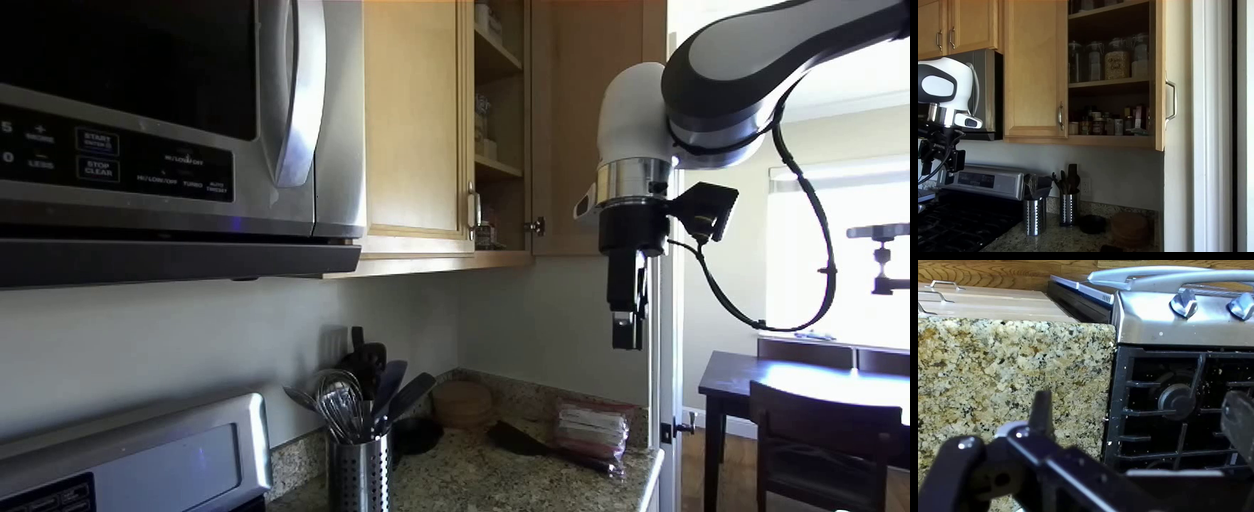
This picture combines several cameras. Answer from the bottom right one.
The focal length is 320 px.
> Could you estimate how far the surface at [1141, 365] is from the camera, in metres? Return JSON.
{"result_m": 0.618}
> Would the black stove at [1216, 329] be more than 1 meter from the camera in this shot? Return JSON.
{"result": false}
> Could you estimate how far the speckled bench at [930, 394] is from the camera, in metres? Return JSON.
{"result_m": 0.541}
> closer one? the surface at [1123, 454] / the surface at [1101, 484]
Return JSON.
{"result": "surface at [1101, 484]"}
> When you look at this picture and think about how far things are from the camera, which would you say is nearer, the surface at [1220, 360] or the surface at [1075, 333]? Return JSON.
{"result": "surface at [1075, 333]"}
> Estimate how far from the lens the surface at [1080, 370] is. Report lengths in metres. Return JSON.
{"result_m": 0.596}
